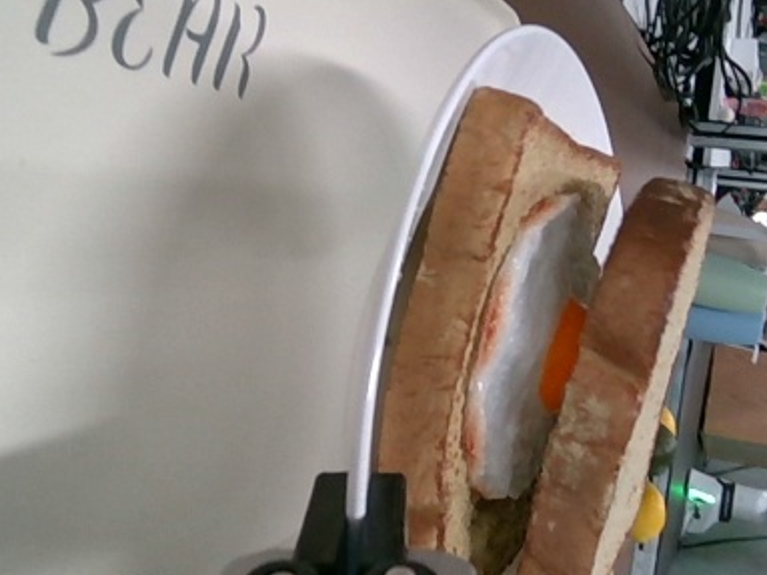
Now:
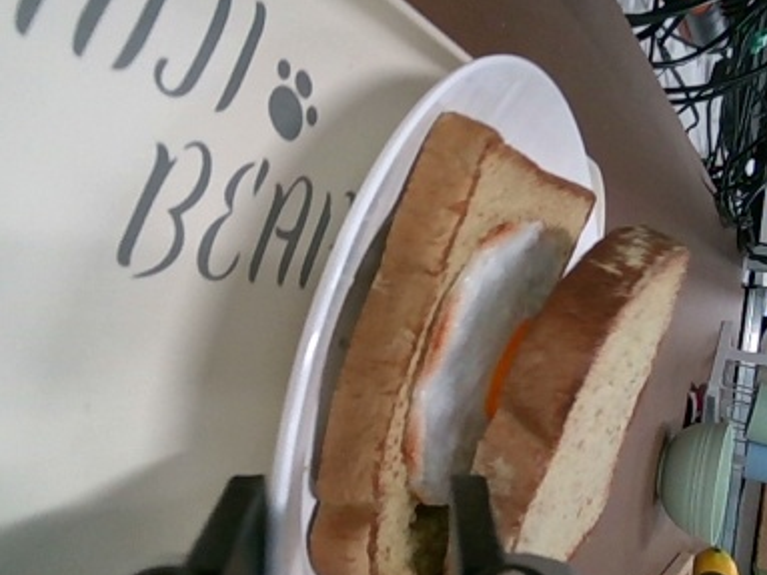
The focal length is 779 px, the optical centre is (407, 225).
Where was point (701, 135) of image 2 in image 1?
[638, 3]
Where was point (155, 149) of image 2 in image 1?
out of view
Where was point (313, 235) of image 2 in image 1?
[224, 43]
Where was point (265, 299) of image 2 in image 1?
[181, 96]
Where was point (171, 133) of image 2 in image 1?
out of view
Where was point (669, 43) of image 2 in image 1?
out of view
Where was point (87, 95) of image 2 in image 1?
out of view
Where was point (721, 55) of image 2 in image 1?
out of view
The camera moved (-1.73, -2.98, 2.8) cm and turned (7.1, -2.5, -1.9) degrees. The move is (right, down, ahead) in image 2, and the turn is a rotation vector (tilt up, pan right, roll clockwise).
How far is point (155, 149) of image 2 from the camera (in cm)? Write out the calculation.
Match in image 1: out of view, so can't triangulate
Depth ~ 15.8 cm
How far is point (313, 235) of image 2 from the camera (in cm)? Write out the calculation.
Match in image 1: (224, 43)
Lens distortion: small
Corrected for the turn = (224, 43) rotated by (-7.1, 2.5, 1.9) degrees = (267, 138)
Parallax in y = 138 - 235 = -97 px
Pixels from centre = 138 - 225 = -87 px
Depth = (focal length * move down - pixels from centre * move ahead) / parallax = (779 * (-2.98) - (-87) * 2.8) / (-97) = (-2321.42 - (-243.6)) / (-97) = -2077.82 / (-97) = 21.4 cm
